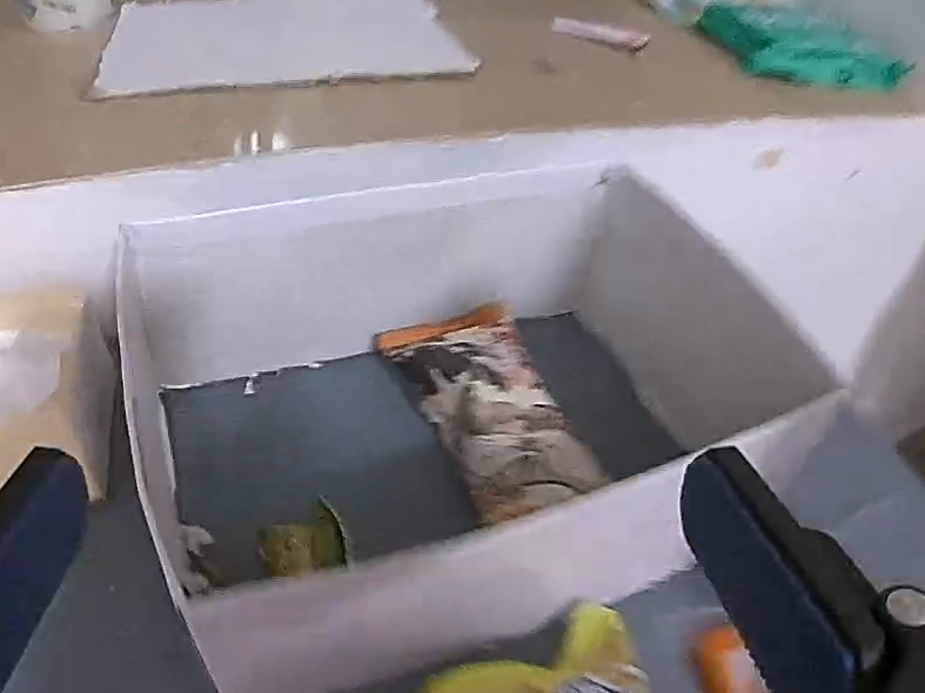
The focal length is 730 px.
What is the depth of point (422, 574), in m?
0.207
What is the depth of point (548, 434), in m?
0.344
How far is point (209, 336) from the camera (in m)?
0.388
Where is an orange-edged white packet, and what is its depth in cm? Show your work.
Position in the image: (498, 415)
Edge pixels: (440, 441), (543, 381)
Span in the image = √((543 − 440)² + (441 − 381)²) = 119 px
True span ≈ 6.2 cm
Distance from the camera = focal length × true span ÷ span in the image = 730 × 6.2 ÷ 119 = 38.0 cm
